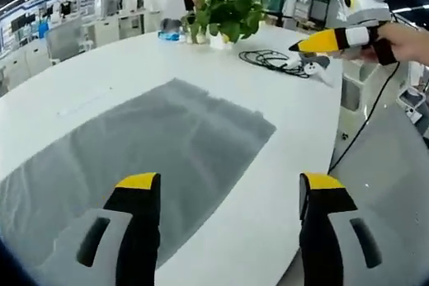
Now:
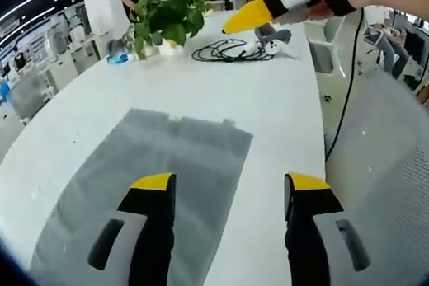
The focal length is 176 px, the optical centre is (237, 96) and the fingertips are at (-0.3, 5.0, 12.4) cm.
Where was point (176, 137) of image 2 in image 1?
[212, 110]
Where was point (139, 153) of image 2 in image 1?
[174, 113]
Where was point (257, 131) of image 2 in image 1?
[280, 127]
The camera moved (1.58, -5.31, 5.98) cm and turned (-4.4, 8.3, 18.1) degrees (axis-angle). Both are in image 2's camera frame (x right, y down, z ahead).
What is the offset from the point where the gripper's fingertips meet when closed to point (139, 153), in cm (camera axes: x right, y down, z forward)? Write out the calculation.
Same point in image 1: (174, 113)
Lens distortion: too large to triangulate
Depth by eye ≈ 29.9 cm
Right of the camera ≈ -19.6 cm
Down from the camera ≈ 11.5 cm
Offset = (right, down, depth) - fingertips = (-19.6, 11.5, 29.9) - (-0.3, 5.0, 12.4) = (-19.3, 6.5, 17.5) cm
Would the fingertips close on that exact spot? no
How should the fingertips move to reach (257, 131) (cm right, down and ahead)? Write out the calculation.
Same point in image 1: (280, 127)
Lens distortion: small
With the camera's turn undone = (280, 127) rotated by (4.4, -8.3, -18.1) degrees = (259, 102)
Shift in y = 102 - 131 = -29 px
Pixels from centre = 102 - 96 = 6 px
Depth = (focal length * move down - pixels from centre * move ahead) / shift = (176 * (-5.31) - 6 * 5.98) / (-29) = (-934.56 - 35.88) / (-29) = -970.44 / (-29) = 33.5 cm
Right of the camera ≈ 3.8 cm
Down from the camera ≈ 6.9 cm
Offset = (right, down, depth) - fingertips = (3.8, 6.9, 33.5) - (-0.3, 5.0, 12.4) = (4.1, 1.9, 21.1) cm
Would the fingertips close on that exact spot? no
